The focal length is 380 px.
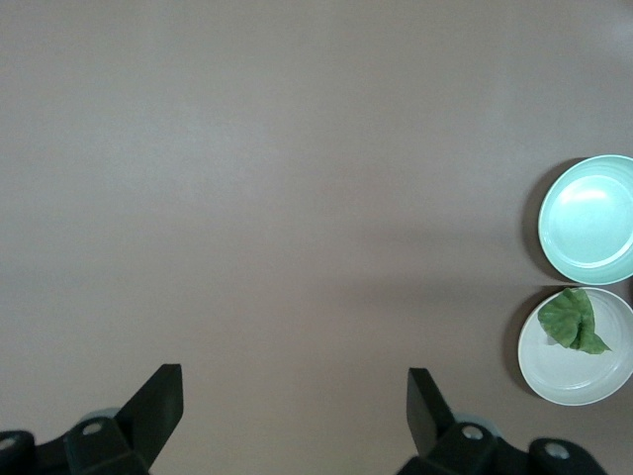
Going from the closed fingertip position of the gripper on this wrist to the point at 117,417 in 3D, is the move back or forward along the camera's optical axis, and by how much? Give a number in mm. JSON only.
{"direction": "back", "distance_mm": 49}

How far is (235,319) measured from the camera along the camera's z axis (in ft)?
2.028

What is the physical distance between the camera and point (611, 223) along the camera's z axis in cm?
59.8

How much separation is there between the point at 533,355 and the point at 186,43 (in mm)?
730

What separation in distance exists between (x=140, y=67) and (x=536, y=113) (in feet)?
1.972

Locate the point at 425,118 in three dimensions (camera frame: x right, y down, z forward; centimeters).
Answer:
(16.1, -18.8, 58.1)

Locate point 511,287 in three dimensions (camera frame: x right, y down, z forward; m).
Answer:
(0.312, 0.074, 0.619)

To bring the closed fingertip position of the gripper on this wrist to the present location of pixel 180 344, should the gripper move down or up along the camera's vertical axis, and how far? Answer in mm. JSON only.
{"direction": "down", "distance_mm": 106}

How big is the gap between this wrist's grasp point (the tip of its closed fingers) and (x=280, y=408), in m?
0.525

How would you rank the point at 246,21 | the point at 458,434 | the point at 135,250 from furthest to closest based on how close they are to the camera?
the point at 135,250 > the point at 246,21 > the point at 458,434

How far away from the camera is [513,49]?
56.9 cm

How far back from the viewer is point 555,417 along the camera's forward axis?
0.650m

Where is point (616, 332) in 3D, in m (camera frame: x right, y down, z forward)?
(0.482, 0.146, 0.616)

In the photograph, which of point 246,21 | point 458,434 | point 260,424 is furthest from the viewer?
point 260,424

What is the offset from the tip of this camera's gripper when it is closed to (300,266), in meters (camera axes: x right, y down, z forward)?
(-0.020, -0.023, 0.444)

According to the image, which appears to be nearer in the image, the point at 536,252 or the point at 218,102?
the point at 218,102

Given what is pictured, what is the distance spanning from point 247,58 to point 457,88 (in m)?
0.317

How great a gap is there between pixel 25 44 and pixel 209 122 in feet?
0.940

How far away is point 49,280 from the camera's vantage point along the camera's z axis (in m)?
0.605

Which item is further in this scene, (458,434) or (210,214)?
(210,214)

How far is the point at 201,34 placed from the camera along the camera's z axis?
1.836 ft

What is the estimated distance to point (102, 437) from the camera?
10.5 centimetres

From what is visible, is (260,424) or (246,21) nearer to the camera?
(246,21)

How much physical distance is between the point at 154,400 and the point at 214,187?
49.3cm

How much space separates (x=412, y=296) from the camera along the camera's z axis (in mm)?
618

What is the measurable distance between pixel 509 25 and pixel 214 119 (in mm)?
463

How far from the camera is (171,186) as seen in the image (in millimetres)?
588
